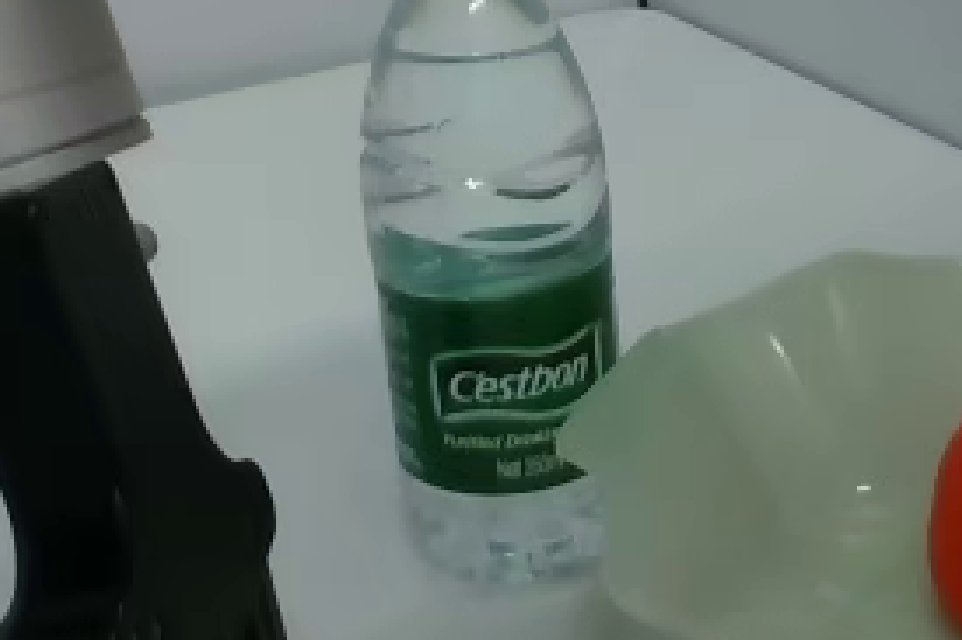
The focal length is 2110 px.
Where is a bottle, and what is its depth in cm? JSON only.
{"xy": [484, 148], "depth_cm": 49.2}
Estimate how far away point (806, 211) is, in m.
0.758
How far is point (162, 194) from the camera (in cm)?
82.1
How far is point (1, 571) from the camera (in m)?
0.569
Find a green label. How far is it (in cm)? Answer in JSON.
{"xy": [491, 375], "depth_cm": 51.0}
